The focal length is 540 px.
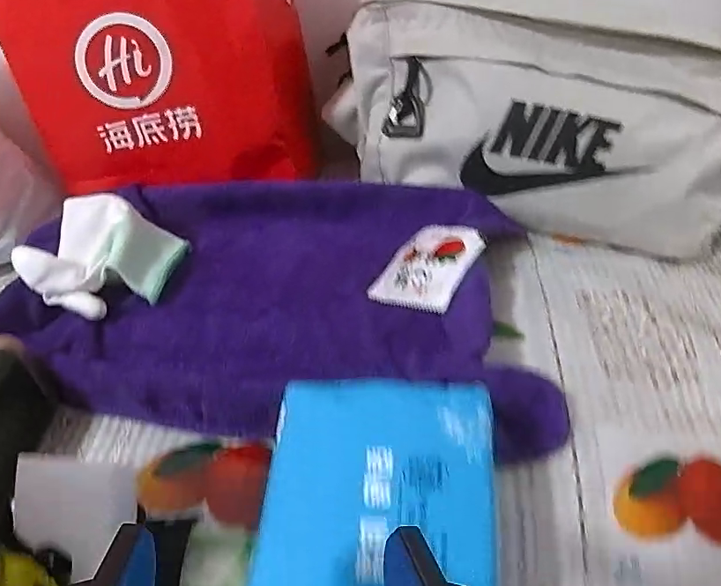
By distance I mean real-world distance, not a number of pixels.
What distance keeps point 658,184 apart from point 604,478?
8.78 inches

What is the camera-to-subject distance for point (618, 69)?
340mm

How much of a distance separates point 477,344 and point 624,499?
10.8cm

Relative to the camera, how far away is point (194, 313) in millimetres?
353

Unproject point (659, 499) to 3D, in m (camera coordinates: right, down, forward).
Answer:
(0.153, 0.092, 0.226)

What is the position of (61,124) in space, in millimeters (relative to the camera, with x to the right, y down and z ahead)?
(-252, -161, 412)

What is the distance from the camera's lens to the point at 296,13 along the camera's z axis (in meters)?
0.435

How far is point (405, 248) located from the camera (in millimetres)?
372

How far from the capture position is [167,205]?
438 mm

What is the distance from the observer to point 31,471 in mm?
194

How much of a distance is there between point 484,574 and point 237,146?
360 millimetres

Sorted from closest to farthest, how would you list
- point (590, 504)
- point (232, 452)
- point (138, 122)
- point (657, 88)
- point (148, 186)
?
point (590, 504) < point (232, 452) < point (657, 88) < point (138, 122) < point (148, 186)

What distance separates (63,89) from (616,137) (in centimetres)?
42.8

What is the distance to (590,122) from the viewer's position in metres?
0.346

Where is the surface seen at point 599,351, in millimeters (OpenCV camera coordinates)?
(146, 29, 306)

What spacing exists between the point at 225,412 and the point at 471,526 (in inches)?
5.73

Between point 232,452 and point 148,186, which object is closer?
point 232,452

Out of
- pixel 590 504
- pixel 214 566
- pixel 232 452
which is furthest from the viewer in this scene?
pixel 232 452

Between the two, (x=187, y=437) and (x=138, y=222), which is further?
(x=138, y=222)

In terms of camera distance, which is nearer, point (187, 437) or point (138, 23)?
point (187, 437)

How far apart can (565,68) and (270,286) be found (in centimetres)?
26.5

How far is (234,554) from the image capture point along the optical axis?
0.193 m

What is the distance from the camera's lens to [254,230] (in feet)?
1.398
